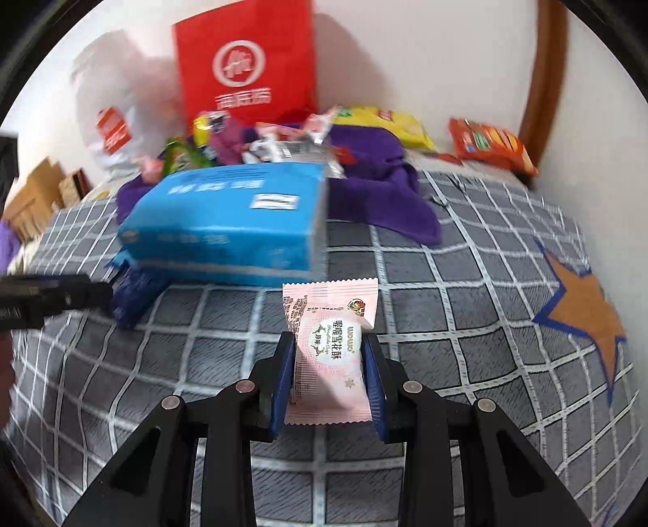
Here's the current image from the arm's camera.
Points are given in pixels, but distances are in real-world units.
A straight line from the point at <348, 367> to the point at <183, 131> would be four hundred ninety-seven millimetres long.
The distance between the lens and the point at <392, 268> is one hundred eighty-one millimetres.
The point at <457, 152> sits three hundred sixty-four millimetres from the camera.
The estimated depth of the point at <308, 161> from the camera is two hundred forty millimetres.
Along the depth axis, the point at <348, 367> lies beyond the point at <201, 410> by thirty-five millimetres.
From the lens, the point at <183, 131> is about three hundred fifty-eight millimetres away.
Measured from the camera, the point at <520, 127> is three hundred sixty-seven millimetres away.
